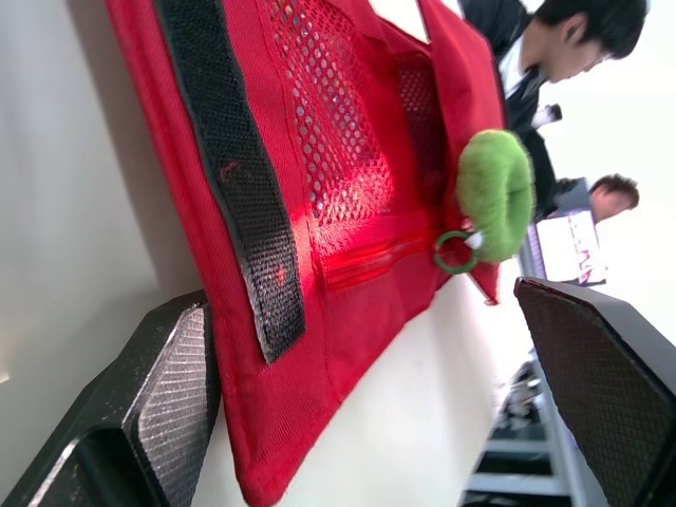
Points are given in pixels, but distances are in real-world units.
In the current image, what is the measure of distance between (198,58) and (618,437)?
0.105 metres

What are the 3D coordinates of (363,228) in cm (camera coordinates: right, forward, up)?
(0.9, 14.9, 0.9)

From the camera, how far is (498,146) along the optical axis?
20.2 cm

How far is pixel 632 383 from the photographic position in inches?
2.47

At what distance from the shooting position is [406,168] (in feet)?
0.622

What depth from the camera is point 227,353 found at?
0.269ft

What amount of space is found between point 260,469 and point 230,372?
2.1 centimetres

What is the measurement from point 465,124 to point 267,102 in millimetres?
133

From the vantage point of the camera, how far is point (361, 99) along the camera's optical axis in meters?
0.166

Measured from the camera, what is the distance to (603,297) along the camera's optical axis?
0.078 meters

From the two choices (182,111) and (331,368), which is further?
(331,368)

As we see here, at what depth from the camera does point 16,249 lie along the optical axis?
0.230ft

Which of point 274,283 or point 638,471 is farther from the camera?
point 274,283

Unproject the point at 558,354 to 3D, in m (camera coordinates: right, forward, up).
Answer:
(0.046, 0.086, -0.021)

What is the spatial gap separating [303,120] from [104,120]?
0.056 m

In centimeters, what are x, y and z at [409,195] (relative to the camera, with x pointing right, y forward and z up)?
(3.2, 18.7, 2.6)

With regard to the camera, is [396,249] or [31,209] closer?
[31,209]

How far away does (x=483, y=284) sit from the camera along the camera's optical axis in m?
0.235

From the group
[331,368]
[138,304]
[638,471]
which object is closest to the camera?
[638,471]

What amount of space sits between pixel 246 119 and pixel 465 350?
9.35 inches

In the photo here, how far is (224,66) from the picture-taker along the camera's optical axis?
3.63 inches

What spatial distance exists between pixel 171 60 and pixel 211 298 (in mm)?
48

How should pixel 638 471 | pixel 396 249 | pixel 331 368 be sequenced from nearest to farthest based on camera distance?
pixel 638 471 < pixel 331 368 < pixel 396 249
